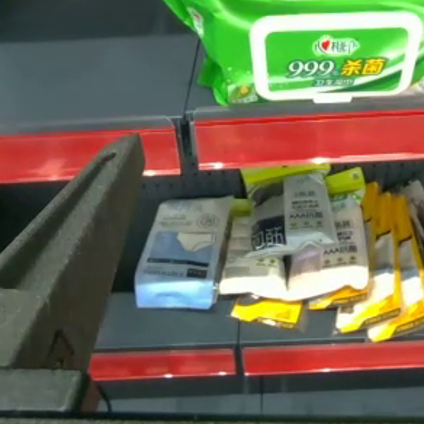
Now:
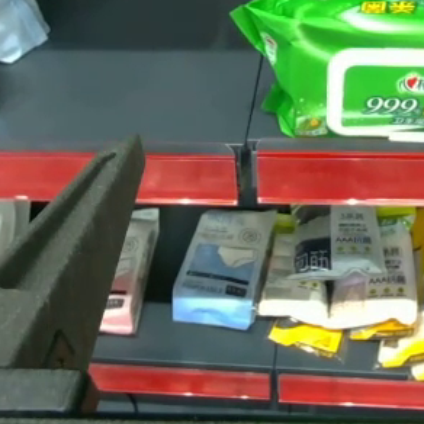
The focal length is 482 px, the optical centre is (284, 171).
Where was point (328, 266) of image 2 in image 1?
[283, 241]
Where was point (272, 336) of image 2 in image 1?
[234, 313]
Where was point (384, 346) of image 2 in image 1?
[341, 313]
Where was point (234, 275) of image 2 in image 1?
[194, 258]
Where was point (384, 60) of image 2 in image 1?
[298, 25]
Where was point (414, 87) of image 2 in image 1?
[328, 50]
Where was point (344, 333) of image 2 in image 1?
[303, 304]
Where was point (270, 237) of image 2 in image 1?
[228, 221]
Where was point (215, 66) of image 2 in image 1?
[155, 49]
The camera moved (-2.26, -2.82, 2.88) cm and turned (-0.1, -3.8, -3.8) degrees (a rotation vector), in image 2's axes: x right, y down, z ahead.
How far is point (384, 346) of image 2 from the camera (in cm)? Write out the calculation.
In image 1: (341, 313)
Lens distortion: small
Without the rotation = (341, 313) rotated by (0.1, 3.8, 3.8) degrees = (364, 318)
Disparity in y = 318 - 346 = -28 px
Pixels from centre = 318 - 171 = 147 px
Depth = (focal length * move down - pixels from centre * move ahead) / disparity = (482 * (-2.82) - 147 * 2.88) / (-28) = (-1359.24 - 423.36) / (-28) = -1782.6 / (-28) = 63.7 cm
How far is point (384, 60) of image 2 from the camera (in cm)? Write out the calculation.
In image 1: (298, 25)
Lens distortion: small
Without the rotation = (298, 25) rotated by (0.1, 3.8, 3.8) degrees = (340, 26)
Disparity in x = 340 - 384 = -44 px
Pixels from centre = 340 - 284 = 56 px
Depth = (focal length * move right - pixels from centre * move ahead) / disparity = (482 * (-2.26) - 56 * 2.88) / (-44) = (-1089.32 - 161.28) / (-44) = -1250.6 / (-44) = 28.4 cm
